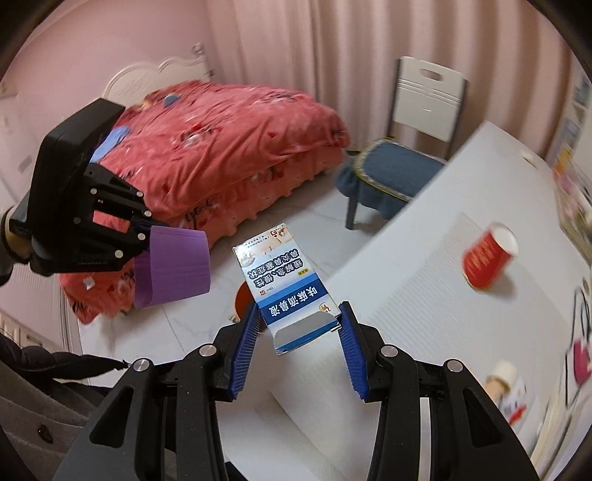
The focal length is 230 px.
How far does the point at (420, 211) lie from the point of view of this shot? Answer: 338 mm
Relative to the camera, is the red quilt near (221, 147) nearer than the point at (183, 309)? (yes/no) Answer: yes
Distance from the red quilt near (221, 147) to the point at (465, 325)? Answer: 1026 mm
Could you check if the point at (425, 275) is closer to the camera than 170 mm? (yes/no) Answer: no
The point at (372, 252) vs the point at (316, 94), which is nearer the lens? Answer: the point at (372, 252)
Does the point at (465, 325) lie beyond 100 mm of the camera? (yes/no) Answer: yes
Could you work out the distance between the point at (183, 309) and the point at (452, 285)? Answer: 1135 mm
